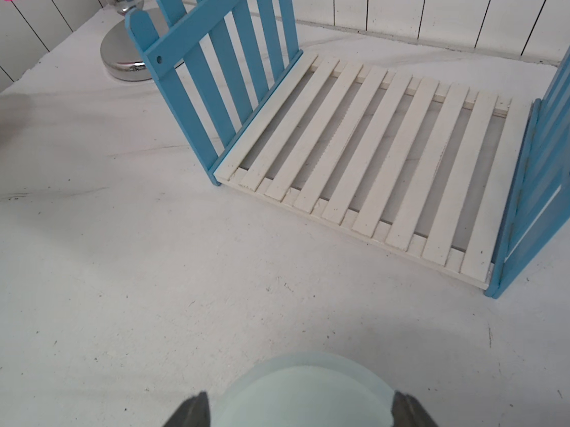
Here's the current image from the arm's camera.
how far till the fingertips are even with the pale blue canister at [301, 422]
The pale blue canister at [301, 422]: 3.1 cm.
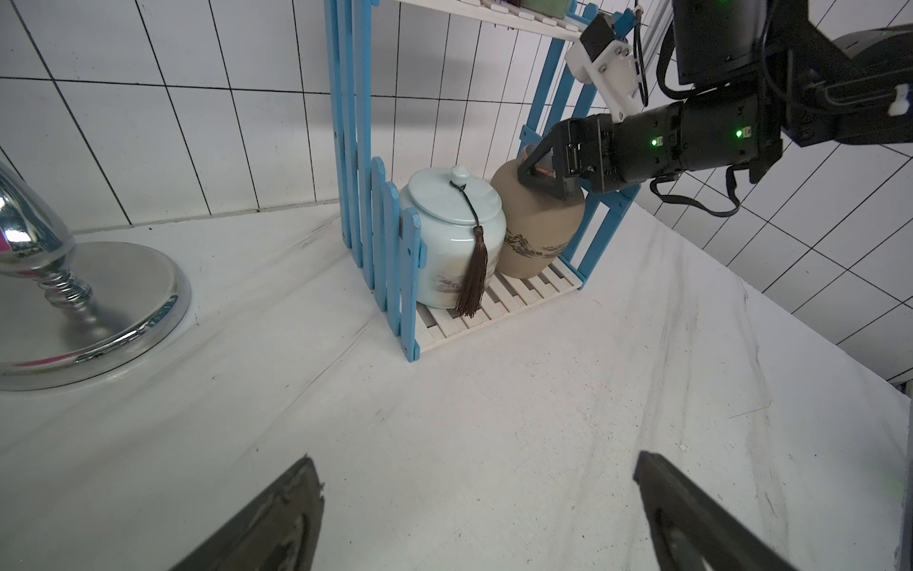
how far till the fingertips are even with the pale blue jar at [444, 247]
The pale blue jar at [444, 247]: 22.1 cm.
